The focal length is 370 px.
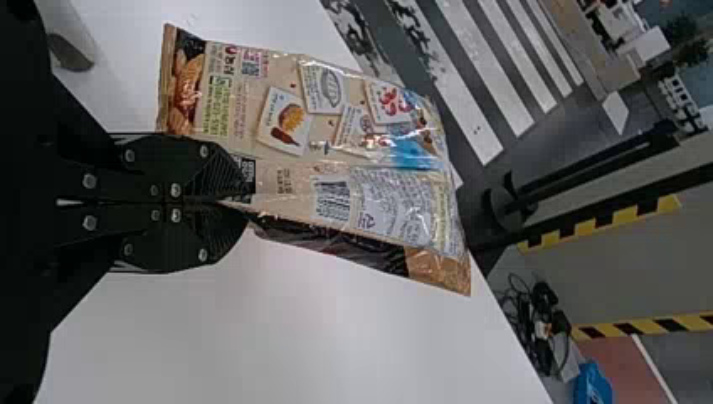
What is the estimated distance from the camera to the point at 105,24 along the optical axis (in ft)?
1.05

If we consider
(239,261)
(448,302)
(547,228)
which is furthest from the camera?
(547,228)

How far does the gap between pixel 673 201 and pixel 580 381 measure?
1053 mm

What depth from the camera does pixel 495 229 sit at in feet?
6.90

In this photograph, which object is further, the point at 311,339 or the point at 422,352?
the point at 422,352

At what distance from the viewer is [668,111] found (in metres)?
10.42

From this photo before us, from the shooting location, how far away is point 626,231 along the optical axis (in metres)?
1.80

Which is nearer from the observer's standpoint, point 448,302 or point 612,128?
point 448,302

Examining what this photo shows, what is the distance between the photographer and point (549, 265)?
2.11 meters

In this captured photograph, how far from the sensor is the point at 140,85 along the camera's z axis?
318mm

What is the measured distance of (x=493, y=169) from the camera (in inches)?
93.65

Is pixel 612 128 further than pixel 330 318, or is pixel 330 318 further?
pixel 612 128

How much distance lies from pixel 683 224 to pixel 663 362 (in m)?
2.22

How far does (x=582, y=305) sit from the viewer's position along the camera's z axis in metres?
2.06

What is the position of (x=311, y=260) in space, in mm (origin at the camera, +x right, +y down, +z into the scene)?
(-54, 64, 390)

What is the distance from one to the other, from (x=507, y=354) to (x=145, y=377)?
466mm

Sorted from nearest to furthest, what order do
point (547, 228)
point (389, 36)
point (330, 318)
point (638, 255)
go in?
1. point (330, 318)
2. point (547, 228)
3. point (638, 255)
4. point (389, 36)

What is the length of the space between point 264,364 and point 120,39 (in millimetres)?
318

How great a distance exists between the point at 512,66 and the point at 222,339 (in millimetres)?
3669

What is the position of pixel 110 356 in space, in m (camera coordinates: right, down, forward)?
(-0.184, 0.114, 0.265)

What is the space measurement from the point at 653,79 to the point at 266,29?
44.113 feet

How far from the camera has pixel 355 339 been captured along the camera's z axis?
39.1cm

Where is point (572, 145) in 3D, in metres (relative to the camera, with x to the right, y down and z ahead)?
(2.128, -0.555, 3.673)
